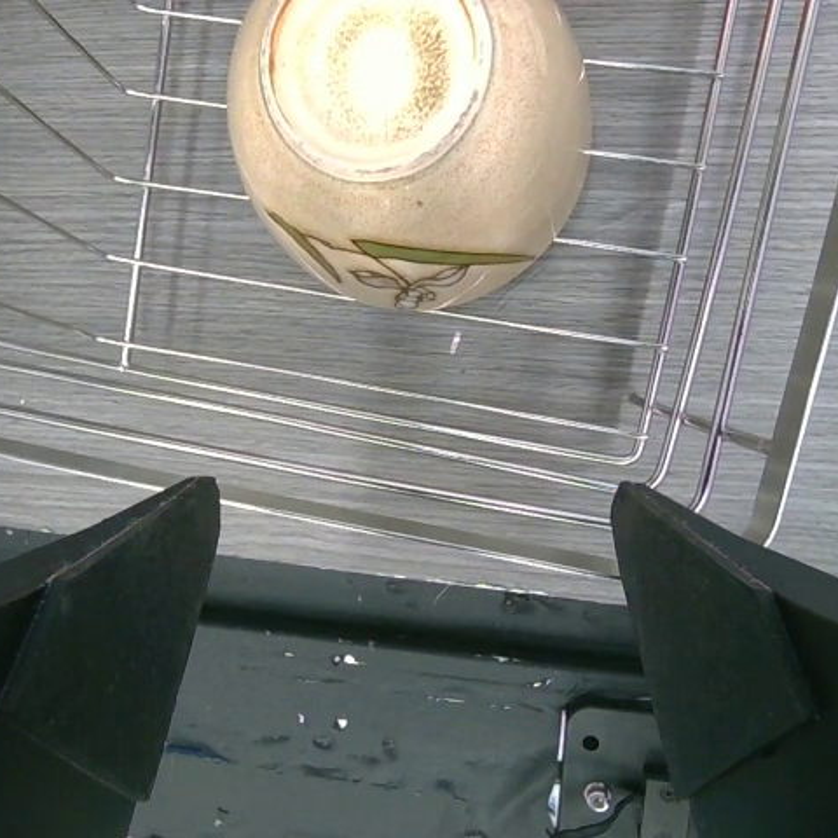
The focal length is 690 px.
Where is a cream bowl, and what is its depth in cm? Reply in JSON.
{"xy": [409, 131], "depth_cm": 16.8}
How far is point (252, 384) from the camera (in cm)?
28.0
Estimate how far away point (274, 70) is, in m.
0.17
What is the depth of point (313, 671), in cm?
28.6
